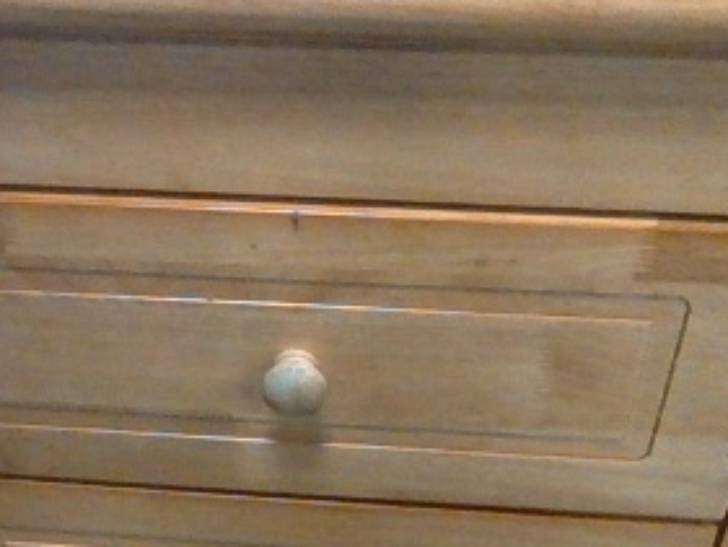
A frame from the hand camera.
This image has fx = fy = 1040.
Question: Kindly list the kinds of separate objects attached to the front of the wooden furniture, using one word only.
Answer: Knob

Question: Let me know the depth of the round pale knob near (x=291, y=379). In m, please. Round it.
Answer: 0.40

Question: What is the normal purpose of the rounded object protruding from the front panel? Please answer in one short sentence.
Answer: It is normally gripped by hand to pull a drawer open or push it closed.

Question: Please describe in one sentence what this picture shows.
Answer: The picture shows a close view of the front of a piece of light brown wooden furniture, with a drawer that has a grooved border and a round, pale knob.

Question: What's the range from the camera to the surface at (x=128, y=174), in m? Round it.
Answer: 0.37

